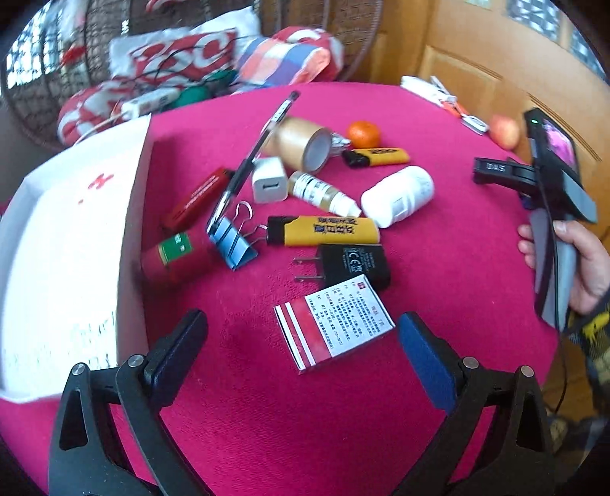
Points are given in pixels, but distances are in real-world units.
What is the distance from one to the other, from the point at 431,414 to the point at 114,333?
0.567 feet

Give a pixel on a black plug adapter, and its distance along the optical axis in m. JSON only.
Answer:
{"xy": [351, 263], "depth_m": 0.140}

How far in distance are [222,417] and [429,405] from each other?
0.12m

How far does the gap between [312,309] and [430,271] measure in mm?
100

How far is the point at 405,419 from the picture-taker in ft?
0.32

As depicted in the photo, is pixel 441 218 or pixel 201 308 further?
pixel 441 218

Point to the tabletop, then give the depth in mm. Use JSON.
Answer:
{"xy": [439, 267], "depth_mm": 159}

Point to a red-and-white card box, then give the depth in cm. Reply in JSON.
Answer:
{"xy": [334, 322], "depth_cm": 11.2}

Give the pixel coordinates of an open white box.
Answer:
(69, 244)

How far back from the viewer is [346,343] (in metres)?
0.11

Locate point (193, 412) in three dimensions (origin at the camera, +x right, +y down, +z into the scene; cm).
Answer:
(-5.7, 8.6, 9.3)

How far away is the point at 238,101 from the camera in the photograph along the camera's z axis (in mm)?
331

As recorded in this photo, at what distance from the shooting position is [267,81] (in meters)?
0.44

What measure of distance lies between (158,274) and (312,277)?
94 mm

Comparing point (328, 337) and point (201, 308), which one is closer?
point (328, 337)

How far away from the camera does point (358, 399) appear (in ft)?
0.35

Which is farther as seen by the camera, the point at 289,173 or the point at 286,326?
the point at 289,173

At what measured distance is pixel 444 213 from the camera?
7.77 inches

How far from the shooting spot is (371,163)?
22.5 centimetres

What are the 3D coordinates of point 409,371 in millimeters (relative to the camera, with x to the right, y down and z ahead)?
(64, 72, 115)

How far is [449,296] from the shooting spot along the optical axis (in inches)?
5.71
